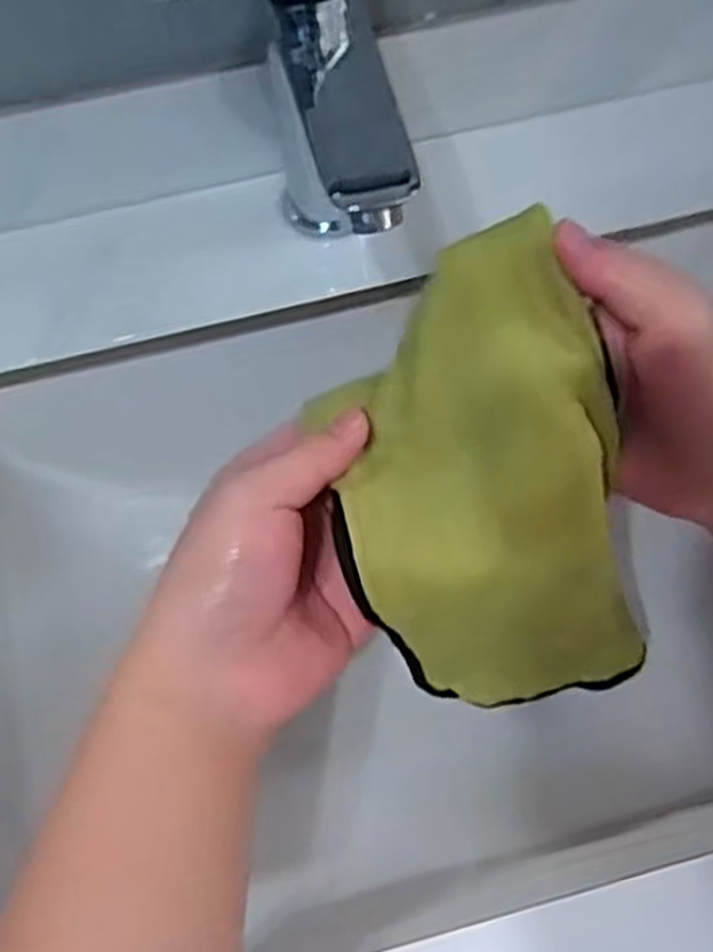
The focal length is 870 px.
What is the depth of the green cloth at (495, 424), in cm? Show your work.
Opposite edges: (475, 232), (597, 689)
Real size ≈ 20.7 cm
Size in the image = √((597 − 475)² + (689 − 232)²) = 473 px
Distance from the camera = focal length × real size / size in the image = 870 × 20.7 / 473 = 38.1 cm
